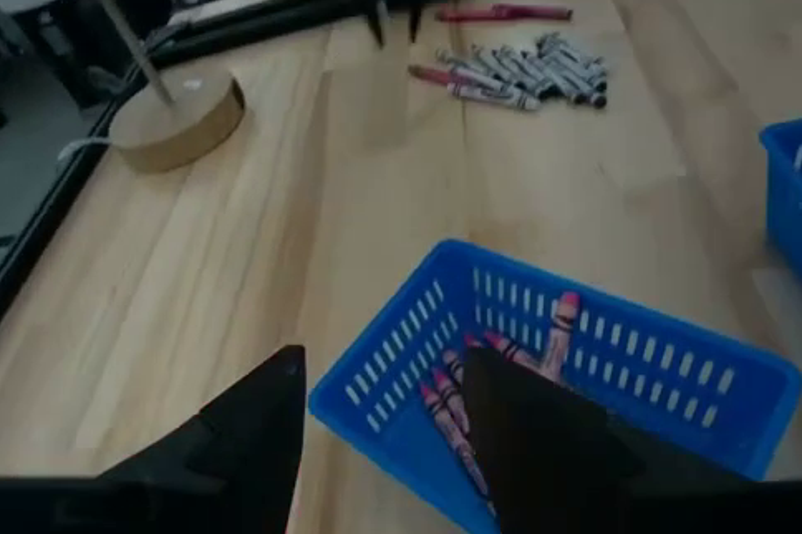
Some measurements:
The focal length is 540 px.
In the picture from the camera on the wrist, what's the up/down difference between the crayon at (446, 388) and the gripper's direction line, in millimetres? 89 mm down.
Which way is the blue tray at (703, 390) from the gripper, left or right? Right.
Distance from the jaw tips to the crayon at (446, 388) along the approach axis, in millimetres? 140 mm.
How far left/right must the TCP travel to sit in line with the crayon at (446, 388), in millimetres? 41 mm right.
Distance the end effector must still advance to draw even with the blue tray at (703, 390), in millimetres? 90 mm.
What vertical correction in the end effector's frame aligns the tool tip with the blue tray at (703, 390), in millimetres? 59 mm down.
